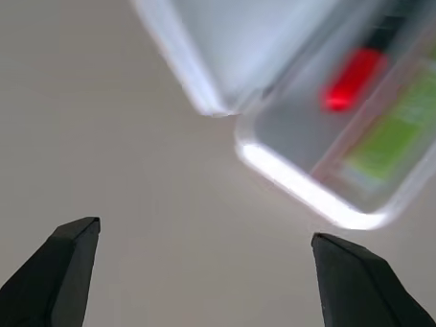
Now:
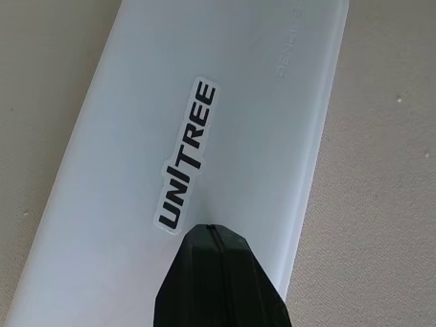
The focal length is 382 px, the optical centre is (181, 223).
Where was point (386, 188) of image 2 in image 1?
out of view
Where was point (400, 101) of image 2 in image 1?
out of view
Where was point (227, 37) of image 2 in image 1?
out of view
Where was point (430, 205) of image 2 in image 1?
out of view
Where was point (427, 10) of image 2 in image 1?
out of view
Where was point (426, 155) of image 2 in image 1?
out of view
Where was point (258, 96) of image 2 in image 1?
out of view
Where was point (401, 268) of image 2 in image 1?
out of view
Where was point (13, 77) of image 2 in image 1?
out of view
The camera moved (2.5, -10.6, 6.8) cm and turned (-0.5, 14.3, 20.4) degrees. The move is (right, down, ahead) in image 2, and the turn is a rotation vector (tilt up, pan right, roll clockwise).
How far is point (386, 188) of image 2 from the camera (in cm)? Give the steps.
Match in image 1: out of view, so can't triangulate
Estimated depth ≈ 15.0 cm
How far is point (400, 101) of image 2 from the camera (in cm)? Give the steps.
Match in image 1: out of view, so can't triangulate
Estimated depth ≈ 15.9 cm
